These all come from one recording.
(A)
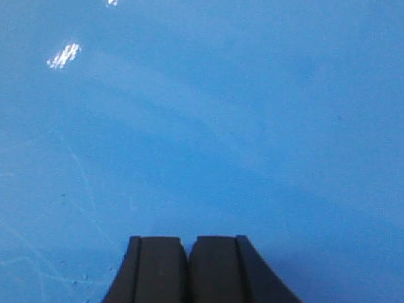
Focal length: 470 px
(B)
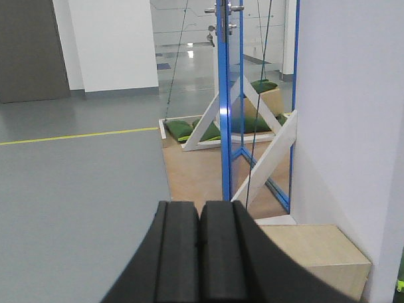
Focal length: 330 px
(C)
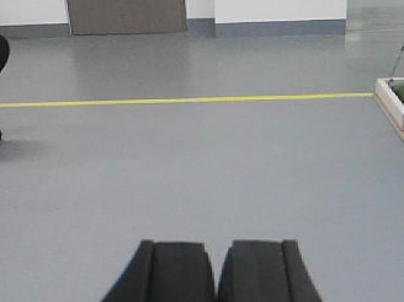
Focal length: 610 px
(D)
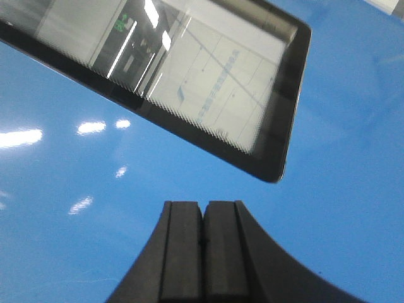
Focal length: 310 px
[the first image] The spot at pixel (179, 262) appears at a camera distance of 97 mm.
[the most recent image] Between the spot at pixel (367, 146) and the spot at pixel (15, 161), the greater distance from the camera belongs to the spot at pixel (367, 146).
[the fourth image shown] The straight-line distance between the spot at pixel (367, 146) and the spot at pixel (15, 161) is 322 mm.
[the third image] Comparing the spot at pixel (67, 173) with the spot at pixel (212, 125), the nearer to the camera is the spot at pixel (67, 173).
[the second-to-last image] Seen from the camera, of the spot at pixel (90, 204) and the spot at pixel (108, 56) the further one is the spot at pixel (108, 56).
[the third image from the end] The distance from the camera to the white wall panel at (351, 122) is 1082 mm.
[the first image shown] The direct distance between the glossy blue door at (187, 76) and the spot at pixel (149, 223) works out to 48 mm.
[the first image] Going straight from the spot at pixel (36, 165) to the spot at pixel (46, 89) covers 24 mm.
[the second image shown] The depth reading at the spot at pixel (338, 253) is 1088 mm.
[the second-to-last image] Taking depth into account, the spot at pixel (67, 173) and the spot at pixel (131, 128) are 496 mm apart.
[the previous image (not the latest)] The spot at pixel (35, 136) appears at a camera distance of 2754 mm.
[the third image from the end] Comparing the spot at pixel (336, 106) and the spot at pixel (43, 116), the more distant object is the spot at pixel (43, 116).
